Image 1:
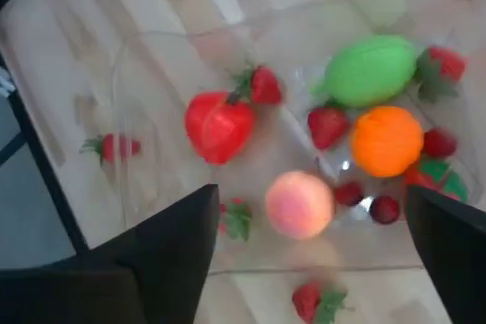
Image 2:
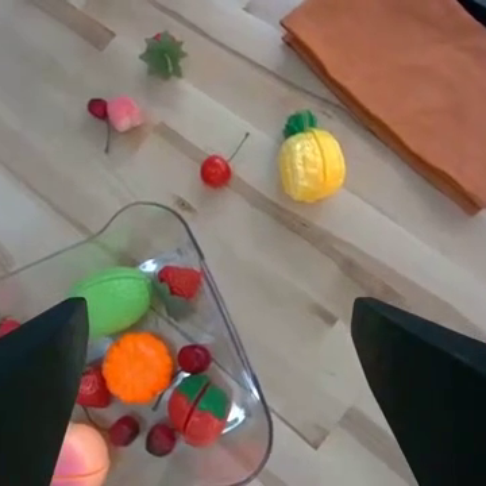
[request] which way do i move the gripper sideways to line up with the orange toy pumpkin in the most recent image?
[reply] Left.
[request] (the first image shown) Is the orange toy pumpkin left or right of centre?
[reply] Right.
